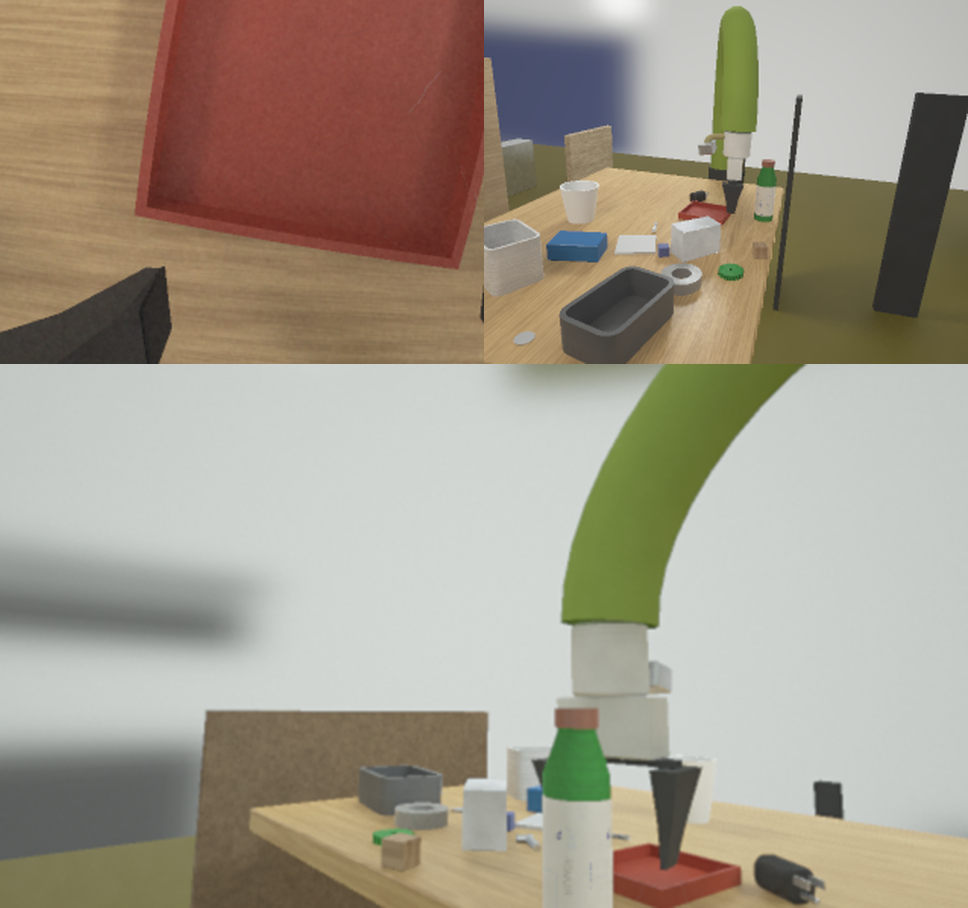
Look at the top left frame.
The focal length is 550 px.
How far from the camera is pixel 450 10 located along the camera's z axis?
141 mm

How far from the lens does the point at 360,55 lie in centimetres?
14.6

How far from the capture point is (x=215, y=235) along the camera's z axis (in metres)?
0.17

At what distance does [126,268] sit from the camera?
170 millimetres

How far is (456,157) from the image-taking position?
15.1 centimetres

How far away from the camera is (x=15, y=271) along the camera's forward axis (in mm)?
173
